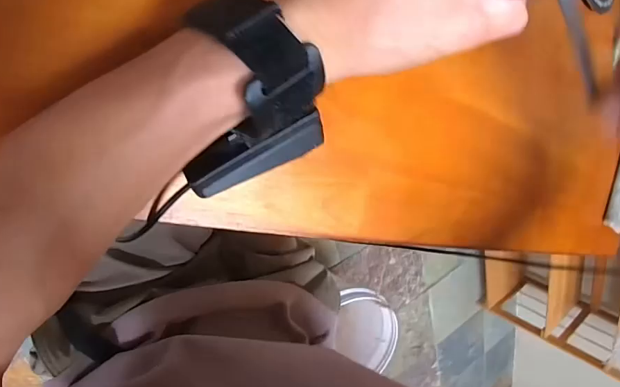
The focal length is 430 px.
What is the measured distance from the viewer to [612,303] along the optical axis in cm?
130.0

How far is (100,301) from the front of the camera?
33.1 cm

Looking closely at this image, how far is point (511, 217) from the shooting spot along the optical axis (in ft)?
1.246

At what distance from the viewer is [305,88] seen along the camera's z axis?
15.9 centimetres

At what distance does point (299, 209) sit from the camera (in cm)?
25.9

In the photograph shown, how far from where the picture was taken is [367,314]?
1.044 metres

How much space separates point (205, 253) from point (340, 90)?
0.748 feet

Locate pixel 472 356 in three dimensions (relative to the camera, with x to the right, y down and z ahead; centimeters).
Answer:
(74.3, 73.5, 174.7)

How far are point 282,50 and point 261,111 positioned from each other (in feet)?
0.077

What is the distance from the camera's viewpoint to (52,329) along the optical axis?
307 mm

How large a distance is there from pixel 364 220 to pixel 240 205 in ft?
0.304

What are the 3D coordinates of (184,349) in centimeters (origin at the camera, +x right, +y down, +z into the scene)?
(-10.1, 12.6, 31.7)

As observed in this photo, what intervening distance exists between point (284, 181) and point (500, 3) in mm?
153

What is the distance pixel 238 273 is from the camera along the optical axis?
0.413 meters

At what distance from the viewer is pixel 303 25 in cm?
14.9

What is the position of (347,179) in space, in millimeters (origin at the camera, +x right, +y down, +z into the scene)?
(24, -9, 272)
